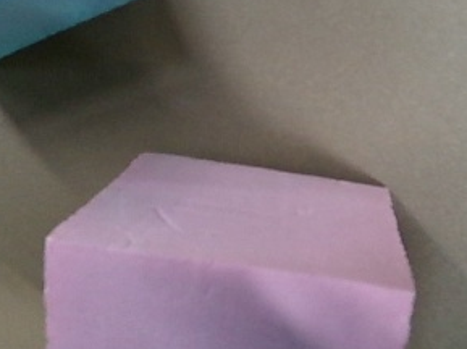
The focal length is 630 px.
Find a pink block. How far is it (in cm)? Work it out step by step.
Location: (231, 301)
Endpoints: (49, 344), (404, 344)
Size in the image = 404 − 49 = 355 px
Real size ≈ 6.3 cm
Distance from the camera = focal length × real size ÷ size in the image = 630 × 6.3 ÷ 355 = 11.2 cm
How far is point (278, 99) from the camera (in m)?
0.158
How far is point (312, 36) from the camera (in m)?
0.153
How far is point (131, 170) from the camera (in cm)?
14.8
